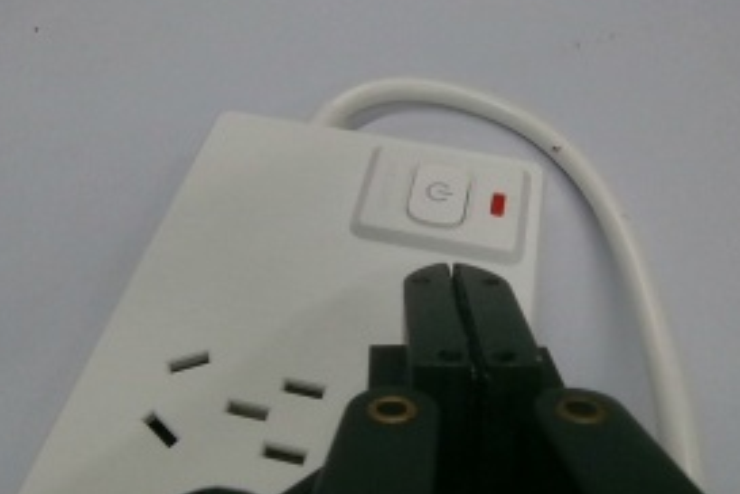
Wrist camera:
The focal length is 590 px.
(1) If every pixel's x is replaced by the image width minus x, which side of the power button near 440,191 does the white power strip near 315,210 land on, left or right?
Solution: right
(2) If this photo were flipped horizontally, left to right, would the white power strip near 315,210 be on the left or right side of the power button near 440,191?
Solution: right
